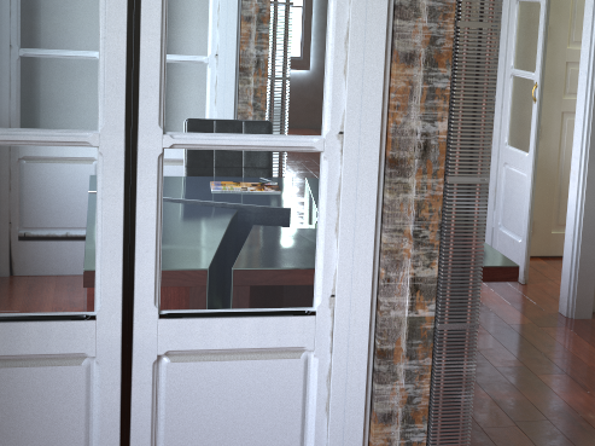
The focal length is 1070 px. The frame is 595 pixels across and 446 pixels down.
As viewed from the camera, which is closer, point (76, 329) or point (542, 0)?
point (76, 329)

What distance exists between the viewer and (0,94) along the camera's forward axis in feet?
8.40

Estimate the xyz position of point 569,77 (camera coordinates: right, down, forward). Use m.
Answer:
(1.66, -0.88, 6.39)

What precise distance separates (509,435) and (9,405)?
1.90m

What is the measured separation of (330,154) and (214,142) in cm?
29

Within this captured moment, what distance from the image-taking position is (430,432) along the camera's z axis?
289 centimetres

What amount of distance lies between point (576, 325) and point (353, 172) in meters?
2.87

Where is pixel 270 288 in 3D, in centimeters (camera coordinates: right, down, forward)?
(-7, 17, 278)

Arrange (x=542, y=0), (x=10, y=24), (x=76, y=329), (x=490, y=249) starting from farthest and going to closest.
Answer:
(x=542, y=0) > (x=490, y=249) > (x=76, y=329) > (x=10, y=24)

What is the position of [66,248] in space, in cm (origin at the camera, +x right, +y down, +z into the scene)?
(-56, 6, 266)

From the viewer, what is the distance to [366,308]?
110 inches

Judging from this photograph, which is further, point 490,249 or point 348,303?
point 490,249

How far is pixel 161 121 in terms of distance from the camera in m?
2.63

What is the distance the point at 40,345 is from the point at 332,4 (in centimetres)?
110

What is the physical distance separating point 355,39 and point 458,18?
0.29 m

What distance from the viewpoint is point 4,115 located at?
2.57 metres

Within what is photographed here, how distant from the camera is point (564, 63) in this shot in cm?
636

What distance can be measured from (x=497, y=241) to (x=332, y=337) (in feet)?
12.1

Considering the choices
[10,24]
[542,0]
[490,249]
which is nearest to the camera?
[10,24]

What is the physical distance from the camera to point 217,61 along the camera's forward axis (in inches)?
103

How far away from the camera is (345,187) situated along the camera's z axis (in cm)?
273

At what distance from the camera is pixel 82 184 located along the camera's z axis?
2637 millimetres

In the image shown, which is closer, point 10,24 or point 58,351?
point 10,24
